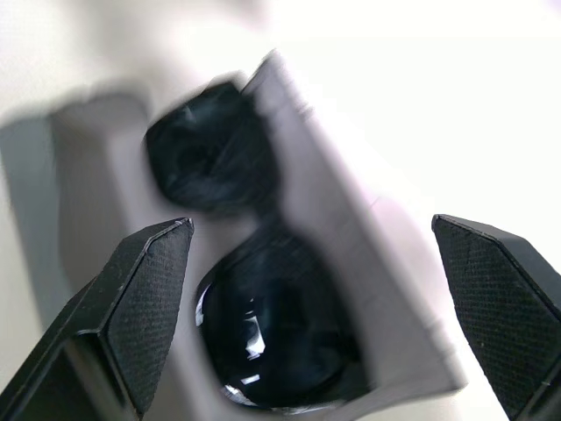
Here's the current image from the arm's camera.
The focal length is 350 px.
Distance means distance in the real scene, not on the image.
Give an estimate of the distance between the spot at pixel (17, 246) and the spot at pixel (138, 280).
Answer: approx 8.9 cm
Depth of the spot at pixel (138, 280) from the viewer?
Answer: Around 6.6 cm.
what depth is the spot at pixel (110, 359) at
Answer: It's about 5.7 cm away.
